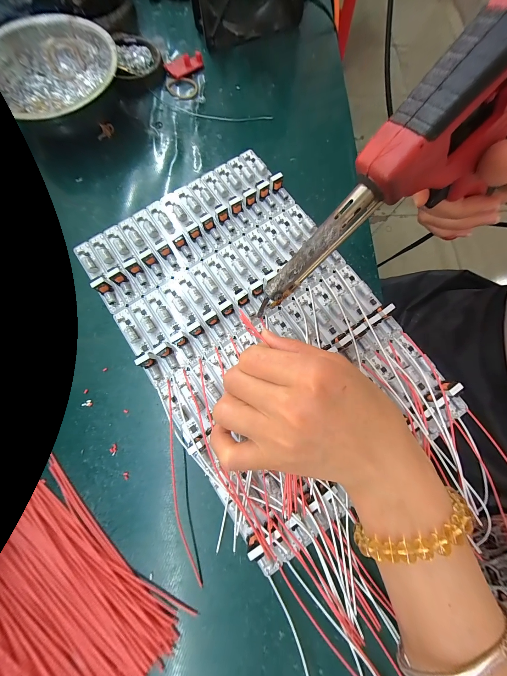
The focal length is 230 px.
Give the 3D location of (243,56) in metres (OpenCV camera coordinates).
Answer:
(-0.012, -0.327, 0.262)

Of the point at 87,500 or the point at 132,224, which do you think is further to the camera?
the point at 132,224

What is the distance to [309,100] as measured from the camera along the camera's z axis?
0.811ft

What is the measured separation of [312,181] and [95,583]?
368 millimetres

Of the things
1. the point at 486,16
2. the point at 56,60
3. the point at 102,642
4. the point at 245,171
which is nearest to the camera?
the point at 486,16

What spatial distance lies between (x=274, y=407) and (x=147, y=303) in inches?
5.61

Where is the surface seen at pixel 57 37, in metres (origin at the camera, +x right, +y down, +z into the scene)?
(-0.197, -0.302, 0.227)

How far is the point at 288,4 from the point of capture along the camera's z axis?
0.824 ft

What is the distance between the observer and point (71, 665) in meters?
0.141

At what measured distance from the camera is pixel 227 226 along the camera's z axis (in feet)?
0.673

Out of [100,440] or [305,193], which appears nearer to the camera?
[100,440]

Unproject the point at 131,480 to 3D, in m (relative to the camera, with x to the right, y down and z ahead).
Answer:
(-0.090, 0.106, 0.167)

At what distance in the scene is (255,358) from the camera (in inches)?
5.13

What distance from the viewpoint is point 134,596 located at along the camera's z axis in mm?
152

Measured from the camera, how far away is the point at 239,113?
0.240 metres

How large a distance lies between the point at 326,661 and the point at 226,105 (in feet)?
1.552

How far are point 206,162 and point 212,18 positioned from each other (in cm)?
16.9

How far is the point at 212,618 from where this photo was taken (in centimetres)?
15.1

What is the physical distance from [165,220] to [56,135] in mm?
152

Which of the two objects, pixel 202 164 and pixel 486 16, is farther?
pixel 202 164

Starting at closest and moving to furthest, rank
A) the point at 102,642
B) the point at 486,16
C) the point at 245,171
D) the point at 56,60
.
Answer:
the point at 486,16 → the point at 102,642 → the point at 245,171 → the point at 56,60

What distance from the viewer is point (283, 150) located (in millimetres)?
229

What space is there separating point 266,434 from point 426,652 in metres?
0.132
